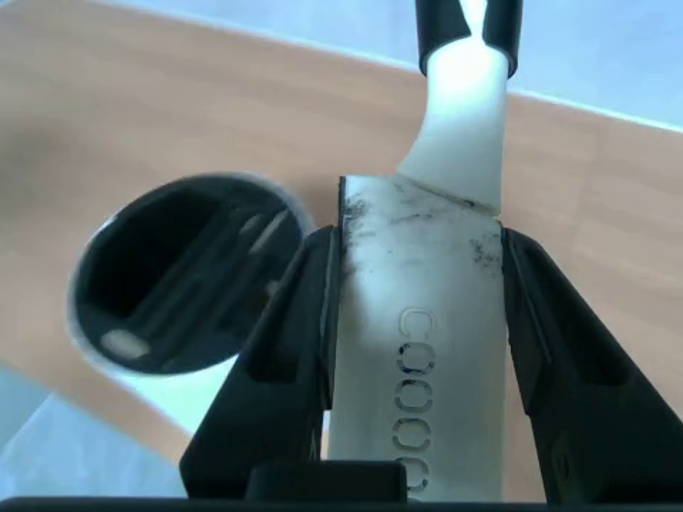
* **sensor-to-knife at (421, 307) distance (inches):** 4.4
* **more remote of pixel (191, 289) and pixel (390, 433):** pixel (191, 289)
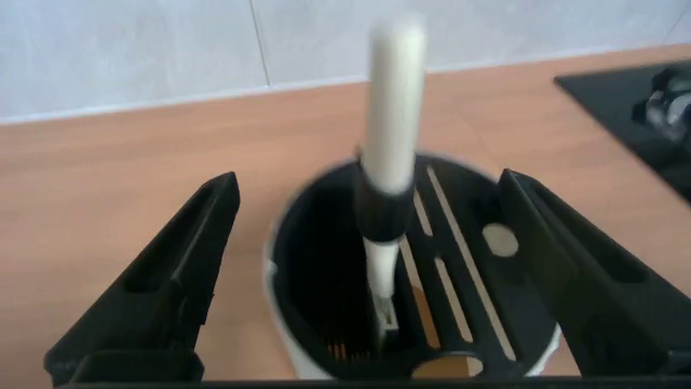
* **sensor-to-pixel (144, 135) distance (inches):** 21.5
* **more remote of pixel (50, 295) and pixel (185, 82):** pixel (185, 82)
